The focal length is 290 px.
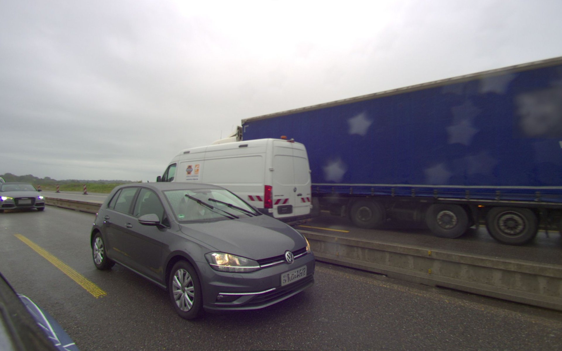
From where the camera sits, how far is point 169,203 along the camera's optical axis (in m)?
4.15

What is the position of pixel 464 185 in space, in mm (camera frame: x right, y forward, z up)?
(4604, 7168, -267)

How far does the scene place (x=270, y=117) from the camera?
1143 centimetres

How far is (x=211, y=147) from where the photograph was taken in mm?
9086

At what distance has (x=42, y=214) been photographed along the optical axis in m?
13.8

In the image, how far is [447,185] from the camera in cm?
744

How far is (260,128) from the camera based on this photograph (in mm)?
12192

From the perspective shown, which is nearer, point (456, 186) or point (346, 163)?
point (346, 163)

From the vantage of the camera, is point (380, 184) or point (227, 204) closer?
point (227, 204)

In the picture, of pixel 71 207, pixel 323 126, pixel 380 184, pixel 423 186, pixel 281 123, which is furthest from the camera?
pixel 71 207

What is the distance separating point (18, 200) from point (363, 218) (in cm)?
1612

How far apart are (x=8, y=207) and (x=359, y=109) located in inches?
639

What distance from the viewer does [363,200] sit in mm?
7203

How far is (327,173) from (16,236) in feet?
27.7

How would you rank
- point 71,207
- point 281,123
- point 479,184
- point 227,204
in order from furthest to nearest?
point 71,207 → point 281,123 → point 479,184 → point 227,204

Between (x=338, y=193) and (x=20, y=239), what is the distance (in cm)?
800

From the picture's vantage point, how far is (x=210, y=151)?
916 centimetres

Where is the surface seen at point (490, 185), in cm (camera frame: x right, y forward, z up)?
(500, 682, -24)

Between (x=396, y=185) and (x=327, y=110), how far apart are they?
3244 millimetres

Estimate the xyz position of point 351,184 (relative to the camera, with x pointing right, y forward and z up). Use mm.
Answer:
(1742, 6759, -222)

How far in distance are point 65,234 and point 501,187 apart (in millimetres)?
11168

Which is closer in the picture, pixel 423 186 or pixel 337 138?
pixel 337 138

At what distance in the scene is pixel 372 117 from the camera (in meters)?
8.71
